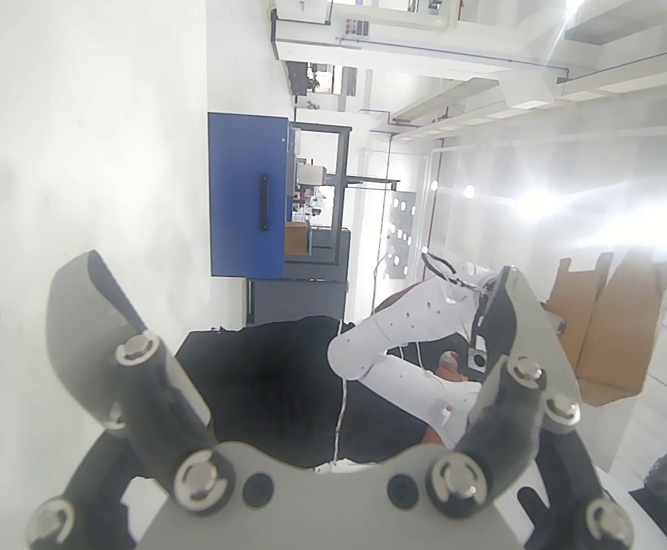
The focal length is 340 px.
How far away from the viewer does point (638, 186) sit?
13.069 ft

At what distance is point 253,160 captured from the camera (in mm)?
781

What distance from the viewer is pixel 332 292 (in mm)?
4768

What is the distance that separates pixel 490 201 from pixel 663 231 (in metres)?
2.575

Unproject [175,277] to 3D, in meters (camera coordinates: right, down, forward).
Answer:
(-0.244, 0.004, 0.525)

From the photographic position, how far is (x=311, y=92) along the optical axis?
685.5 centimetres

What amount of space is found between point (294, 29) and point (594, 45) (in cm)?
449.8

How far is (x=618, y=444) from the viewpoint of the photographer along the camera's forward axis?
4.546 meters

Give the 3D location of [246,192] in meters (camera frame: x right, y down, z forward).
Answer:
(-0.207, -0.195, 0.798)

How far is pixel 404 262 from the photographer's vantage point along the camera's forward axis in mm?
7447

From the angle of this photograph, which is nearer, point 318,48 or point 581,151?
point 581,151

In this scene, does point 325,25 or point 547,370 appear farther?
point 325,25

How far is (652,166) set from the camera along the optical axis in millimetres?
3827

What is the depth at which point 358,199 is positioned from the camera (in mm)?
7213

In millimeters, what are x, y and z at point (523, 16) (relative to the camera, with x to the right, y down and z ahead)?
(2747, -3730, 4520)

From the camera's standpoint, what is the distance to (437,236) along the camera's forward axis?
285.27 inches

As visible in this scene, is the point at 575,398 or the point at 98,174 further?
the point at 98,174

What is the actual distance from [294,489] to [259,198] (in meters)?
0.799

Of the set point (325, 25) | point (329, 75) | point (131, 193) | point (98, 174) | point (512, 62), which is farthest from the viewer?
point (329, 75)

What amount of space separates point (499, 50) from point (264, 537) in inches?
259.92

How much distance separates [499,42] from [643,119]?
236.2 cm

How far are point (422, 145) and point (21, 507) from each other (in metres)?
8.085

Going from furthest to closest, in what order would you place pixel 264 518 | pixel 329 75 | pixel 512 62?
pixel 329 75 > pixel 512 62 > pixel 264 518
